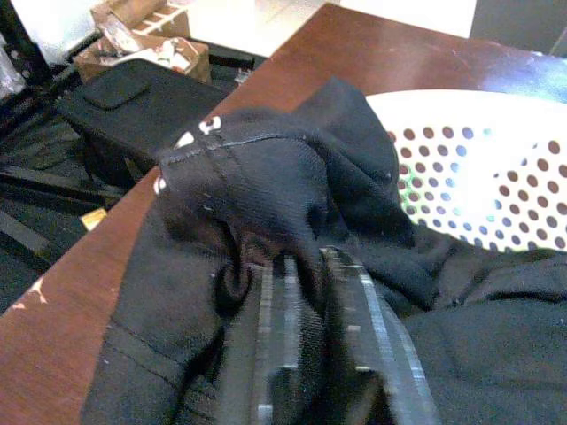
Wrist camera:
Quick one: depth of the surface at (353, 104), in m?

approx. 0.156 m

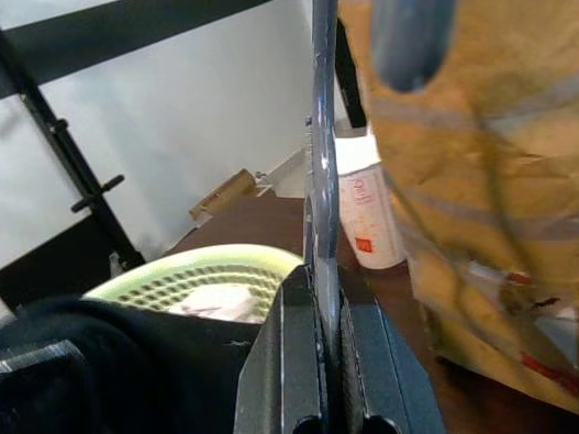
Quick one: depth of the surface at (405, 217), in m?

approx. 0.250 m

